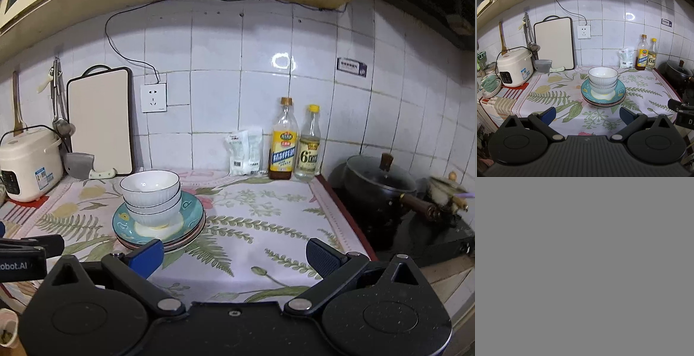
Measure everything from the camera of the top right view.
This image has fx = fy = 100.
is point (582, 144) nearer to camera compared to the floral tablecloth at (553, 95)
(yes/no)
yes
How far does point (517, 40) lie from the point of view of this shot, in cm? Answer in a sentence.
Point (517, 40) has a depth from the camera of 63.0 cm.
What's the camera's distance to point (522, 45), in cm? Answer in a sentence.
In camera coordinates, point (522, 45) has a depth of 65.8 cm.
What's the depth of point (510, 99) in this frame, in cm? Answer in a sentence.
From the viewpoint of this photo, point (510, 99) is 47.4 cm away.
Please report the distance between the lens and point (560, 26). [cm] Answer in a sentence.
Seen from the camera, point (560, 26) lies at a depth of 56.9 cm.
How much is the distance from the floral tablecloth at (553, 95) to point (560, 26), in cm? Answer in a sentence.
The actual distance between the floral tablecloth at (553, 95) and point (560, 26) is close to 44.3 cm.
